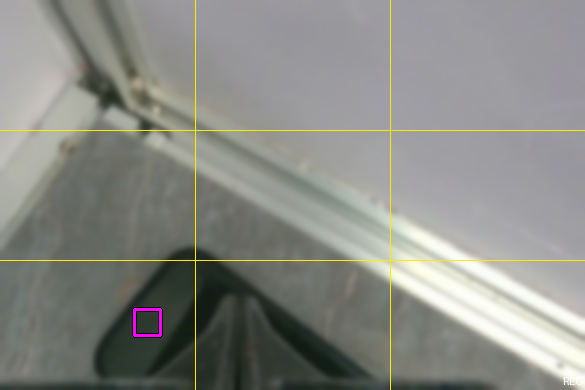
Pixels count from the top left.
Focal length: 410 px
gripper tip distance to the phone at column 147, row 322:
6.1 cm.
